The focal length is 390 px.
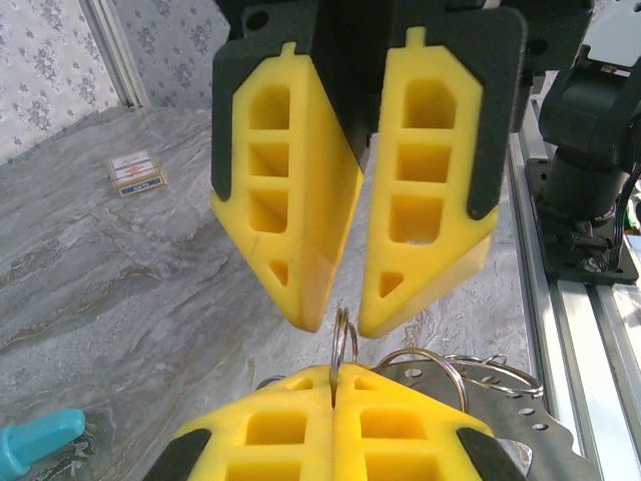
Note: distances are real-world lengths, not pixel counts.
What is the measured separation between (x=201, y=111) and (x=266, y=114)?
2.174 feet

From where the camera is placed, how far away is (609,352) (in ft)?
0.924

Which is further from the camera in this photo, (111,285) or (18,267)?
(18,267)

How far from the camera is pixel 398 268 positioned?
0.083 metres

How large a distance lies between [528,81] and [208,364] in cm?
27.5

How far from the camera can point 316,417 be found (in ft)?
0.222

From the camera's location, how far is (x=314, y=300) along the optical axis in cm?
9.8

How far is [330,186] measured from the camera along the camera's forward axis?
0.344 ft

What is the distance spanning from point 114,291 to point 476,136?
37.5cm

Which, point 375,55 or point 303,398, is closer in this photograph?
point 303,398

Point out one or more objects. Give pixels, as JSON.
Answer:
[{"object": "keyring", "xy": [342, 336]}]

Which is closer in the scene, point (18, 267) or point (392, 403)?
point (392, 403)

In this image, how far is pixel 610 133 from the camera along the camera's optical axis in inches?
11.74

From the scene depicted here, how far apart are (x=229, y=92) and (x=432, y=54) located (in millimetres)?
47

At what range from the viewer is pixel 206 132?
625 millimetres

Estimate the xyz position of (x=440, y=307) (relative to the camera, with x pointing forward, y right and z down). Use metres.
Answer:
(0.324, 0.095, 0.054)

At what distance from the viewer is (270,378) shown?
286 mm

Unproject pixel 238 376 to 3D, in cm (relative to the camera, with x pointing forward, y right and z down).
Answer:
(28.9, -6.4, 9.9)
